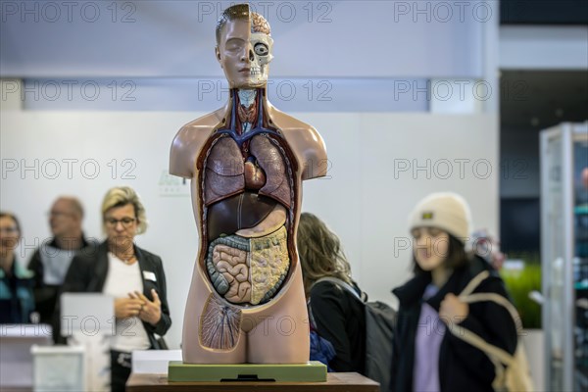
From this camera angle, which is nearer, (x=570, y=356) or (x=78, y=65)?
(x=78, y=65)

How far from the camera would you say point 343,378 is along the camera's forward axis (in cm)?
233

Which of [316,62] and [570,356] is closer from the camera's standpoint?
[316,62]

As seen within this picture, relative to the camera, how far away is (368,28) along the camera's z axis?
10.2ft

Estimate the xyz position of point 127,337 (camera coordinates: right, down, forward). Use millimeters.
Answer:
(-499, 425, 3100)

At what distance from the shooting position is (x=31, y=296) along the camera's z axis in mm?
3154

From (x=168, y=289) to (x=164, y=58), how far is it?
2.29ft

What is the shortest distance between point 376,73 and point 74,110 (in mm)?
930

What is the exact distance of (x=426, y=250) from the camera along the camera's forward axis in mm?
2859

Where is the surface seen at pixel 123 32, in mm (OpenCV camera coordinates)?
(-515, -494, 3125)

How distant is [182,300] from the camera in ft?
10.1

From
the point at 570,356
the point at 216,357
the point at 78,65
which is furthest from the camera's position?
the point at 570,356

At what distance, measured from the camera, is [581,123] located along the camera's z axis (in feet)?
12.1

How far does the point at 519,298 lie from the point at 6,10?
1.91m

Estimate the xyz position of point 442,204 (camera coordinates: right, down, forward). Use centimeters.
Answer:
(44, 2, 309)

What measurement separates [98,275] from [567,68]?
1672 millimetres

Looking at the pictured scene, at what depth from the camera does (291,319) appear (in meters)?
2.25

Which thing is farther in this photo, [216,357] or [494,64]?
[494,64]

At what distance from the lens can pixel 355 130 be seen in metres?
3.13

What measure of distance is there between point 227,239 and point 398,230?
0.97m

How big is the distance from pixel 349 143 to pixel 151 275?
717mm

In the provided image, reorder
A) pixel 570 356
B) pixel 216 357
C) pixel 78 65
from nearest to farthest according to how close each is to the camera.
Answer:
pixel 216 357 → pixel 78 65 → pixel 570 356

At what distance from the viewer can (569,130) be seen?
12.2 ft
